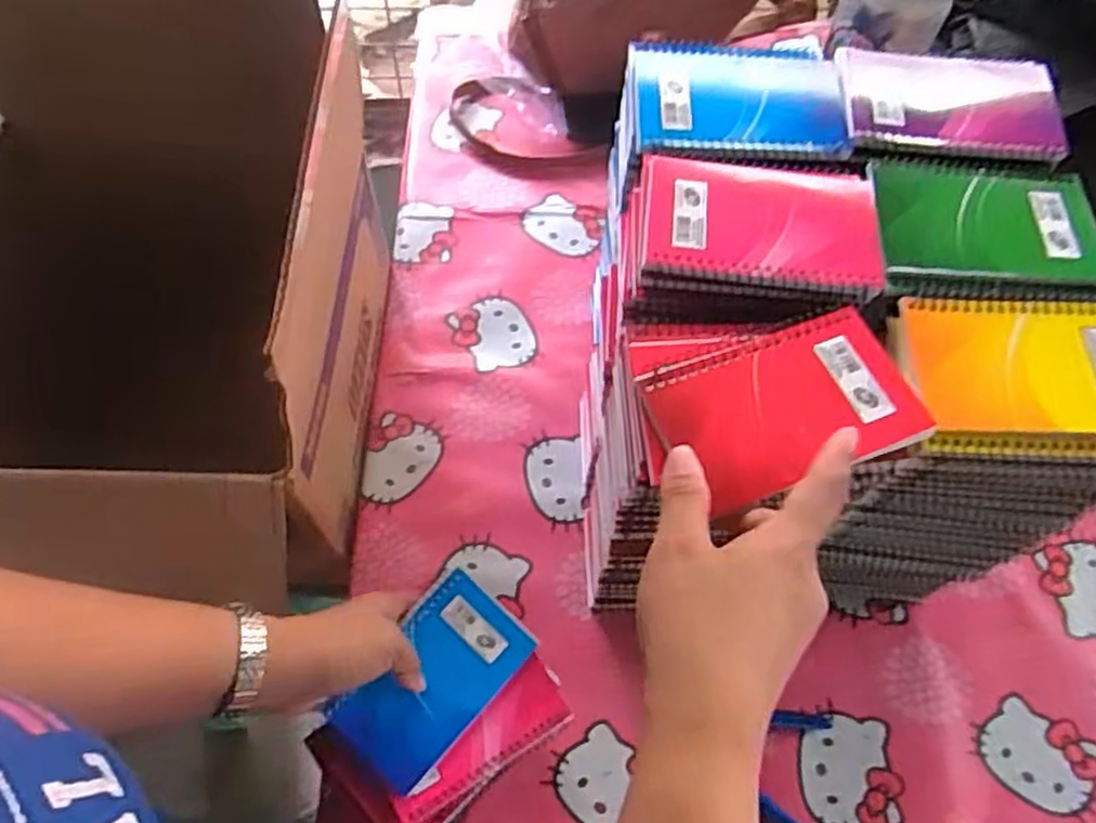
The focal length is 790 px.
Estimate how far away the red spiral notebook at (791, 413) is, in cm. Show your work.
Edge pixels: (665, 451), (892, 360)
True size ≈ 12.6 cm
Size in pixels = sqrt((892 - 665)^2 + (451 - 360)^2) = 245 px
Depth = focal length * true size / size in pixels = 790 * 12.6 / 245 = 40.6 cm
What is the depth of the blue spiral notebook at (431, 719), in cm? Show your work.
Edge pixels: (498, 602), (360, 761)
True size ≈ 14.5 cm
Size in pixels = sqrt((498 - 360)^2 + (761 - 602)^2) = 211 px
Depth = focal length * true size / size in pixels = 790 * 14.5 / 211 = 54.3 cm
